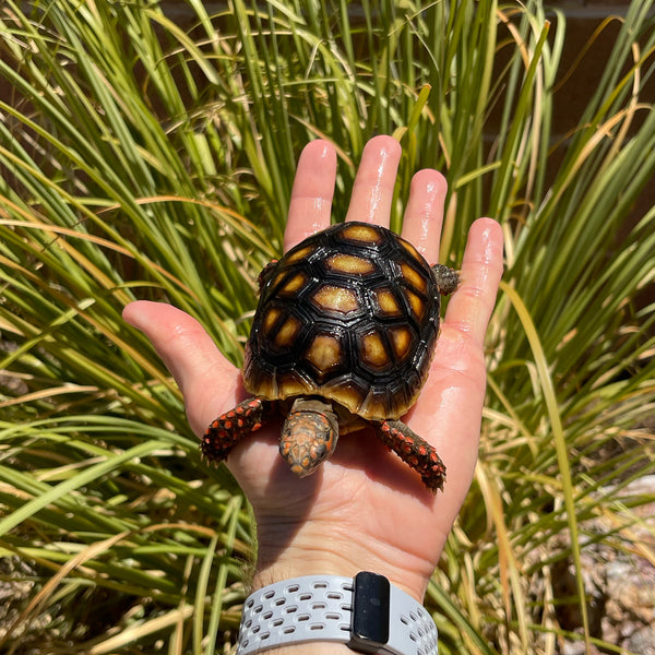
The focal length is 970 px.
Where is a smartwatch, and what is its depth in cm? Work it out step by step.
Pixel: (337, 617)
Opposite edges: (243, 612), (433, 621)
Apparent span = √((433 − 243)² + (621 − 612)²) = 190 px
True span ≈ 6.5 cm
Distance = focal length × true span / apparent span = 970 × 6.5 / 190 = 33.2 cm
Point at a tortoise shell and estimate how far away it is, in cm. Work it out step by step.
Pixel: (346, 322)
Opposite edges: (248, 390), (429, 265)
Apparent span = √((429 − 248)² + (390 − 265)²) = 220 px
True span ≈ 8.6 cm
Distance = focal length × true span / apparent span = 970 × 8.6 / 220 = 37.9 cm
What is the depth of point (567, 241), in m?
0.448
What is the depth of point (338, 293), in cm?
37.8
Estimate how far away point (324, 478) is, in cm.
36.7
